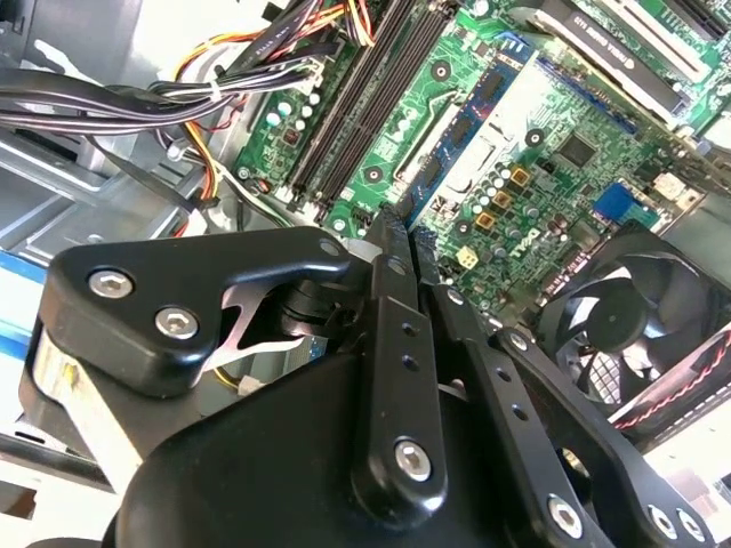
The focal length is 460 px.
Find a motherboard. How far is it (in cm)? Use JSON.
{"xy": [521, 128], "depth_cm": 28.4}
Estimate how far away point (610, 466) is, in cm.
8.7
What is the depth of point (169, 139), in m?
0.258
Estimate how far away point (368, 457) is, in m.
0.061
